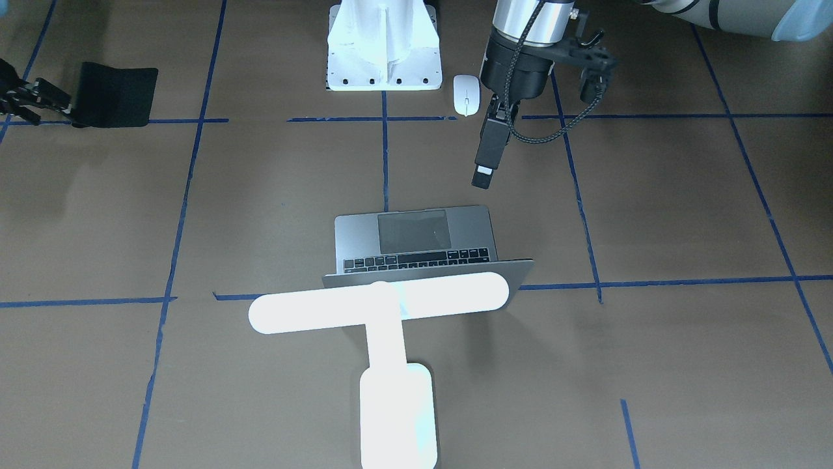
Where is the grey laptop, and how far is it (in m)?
(374, 247), 0.860 m
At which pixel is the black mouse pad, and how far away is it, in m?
(107, 97), 0.979 m
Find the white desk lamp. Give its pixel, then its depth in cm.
(399, 398), 43.5 cm
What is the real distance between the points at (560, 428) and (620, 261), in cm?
34.0
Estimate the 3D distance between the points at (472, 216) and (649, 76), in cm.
59.9
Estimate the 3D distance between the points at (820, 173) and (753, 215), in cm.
22.3
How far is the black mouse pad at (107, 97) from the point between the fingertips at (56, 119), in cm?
12.0
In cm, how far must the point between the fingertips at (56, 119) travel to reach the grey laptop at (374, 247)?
68.2
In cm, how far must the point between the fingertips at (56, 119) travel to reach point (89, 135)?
6.4
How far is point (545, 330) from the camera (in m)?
0.82
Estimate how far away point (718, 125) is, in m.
1.03
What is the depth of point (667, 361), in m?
0.81
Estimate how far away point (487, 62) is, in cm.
48.4
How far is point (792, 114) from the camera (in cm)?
106.4
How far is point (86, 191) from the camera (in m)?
0.89
